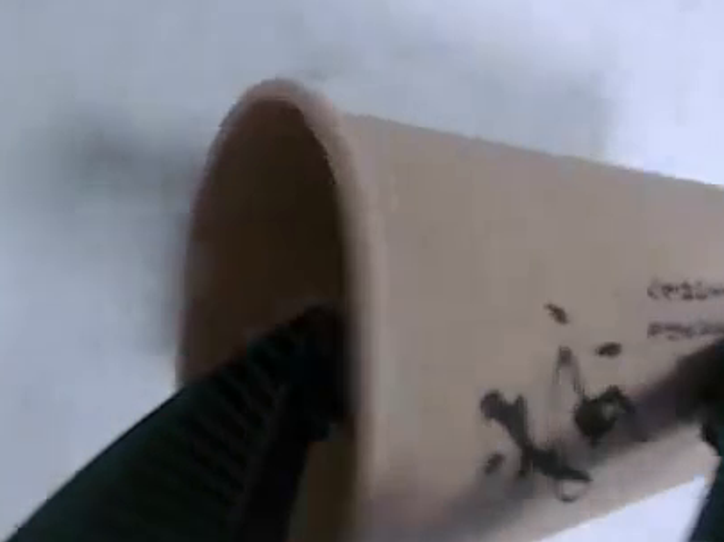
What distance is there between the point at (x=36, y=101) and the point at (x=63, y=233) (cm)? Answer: 2.4
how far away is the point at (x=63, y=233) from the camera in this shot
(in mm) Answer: 148
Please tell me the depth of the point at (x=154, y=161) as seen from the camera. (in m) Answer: 0.148
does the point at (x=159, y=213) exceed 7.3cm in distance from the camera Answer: yes
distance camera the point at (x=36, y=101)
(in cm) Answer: 14.1
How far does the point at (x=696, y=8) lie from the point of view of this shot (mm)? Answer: 162
